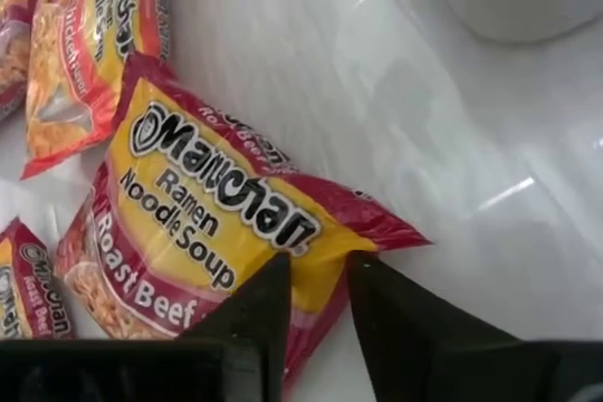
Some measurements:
Q: right of the claw: the Roast Beef packet @ x=192, y=262? (Y/N)
A: N.
